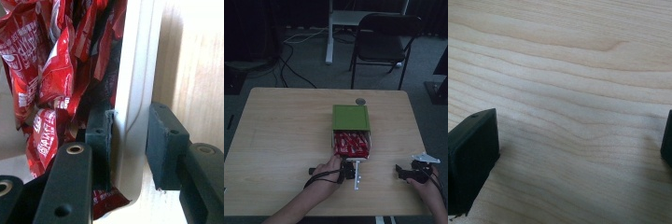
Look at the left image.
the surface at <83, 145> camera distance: 7.7 cm
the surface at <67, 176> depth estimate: 6.0 cm
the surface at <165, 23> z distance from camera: 14.8 cm
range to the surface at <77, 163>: 6.7 cm
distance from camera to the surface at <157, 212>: 14.5 cm
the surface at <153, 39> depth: 9.2 cm
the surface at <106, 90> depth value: 10.3 cm
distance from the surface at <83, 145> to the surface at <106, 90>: 3.6 cm
